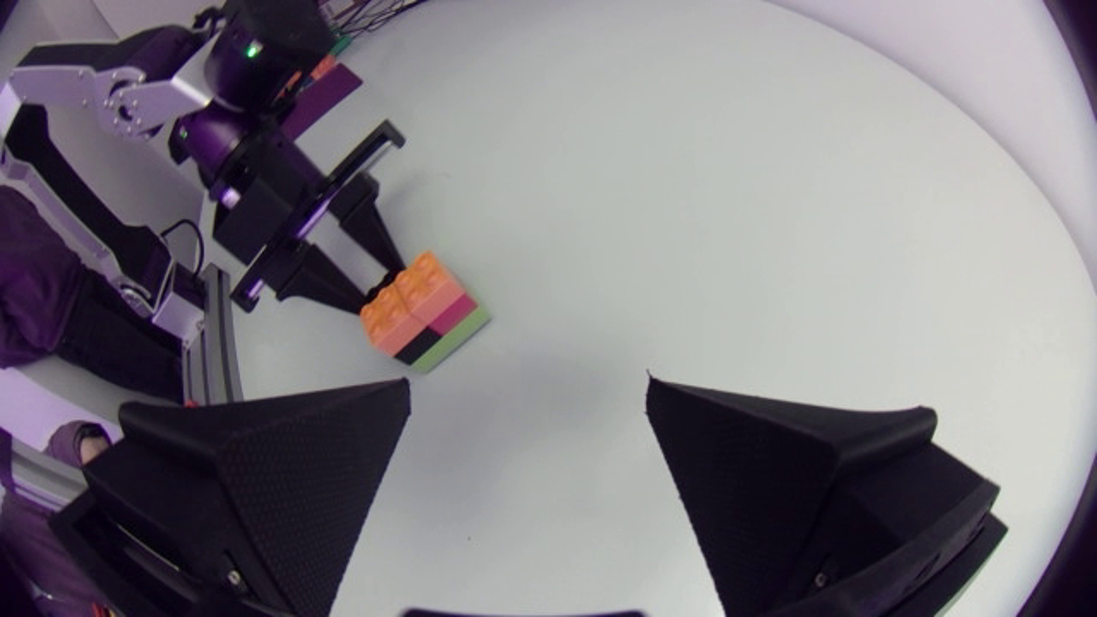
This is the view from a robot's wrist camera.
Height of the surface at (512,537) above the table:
0.0 centimeters
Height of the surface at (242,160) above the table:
17.1 centimeters
